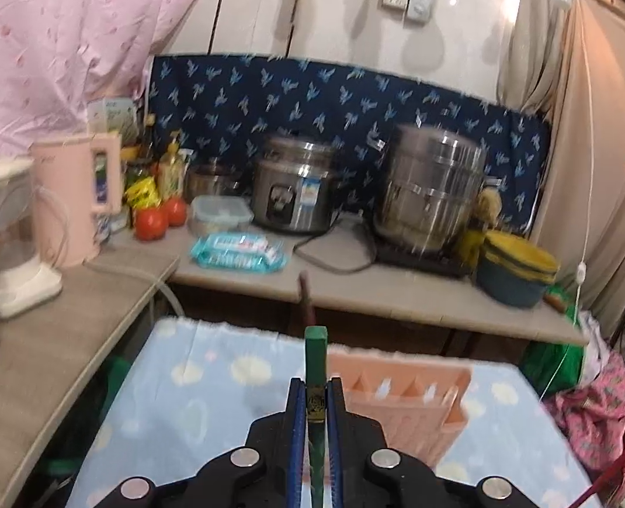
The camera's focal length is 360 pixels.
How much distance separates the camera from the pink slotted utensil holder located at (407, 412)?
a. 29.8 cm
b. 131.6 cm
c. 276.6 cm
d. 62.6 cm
a
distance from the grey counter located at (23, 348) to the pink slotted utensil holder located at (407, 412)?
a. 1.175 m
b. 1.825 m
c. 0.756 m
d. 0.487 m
d
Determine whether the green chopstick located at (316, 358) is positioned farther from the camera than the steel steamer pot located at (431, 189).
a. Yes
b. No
b
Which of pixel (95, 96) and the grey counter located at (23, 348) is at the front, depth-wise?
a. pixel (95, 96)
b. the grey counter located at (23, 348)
b
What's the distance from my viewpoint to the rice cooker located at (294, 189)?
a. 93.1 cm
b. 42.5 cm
a
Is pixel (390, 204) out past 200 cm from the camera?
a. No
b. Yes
a
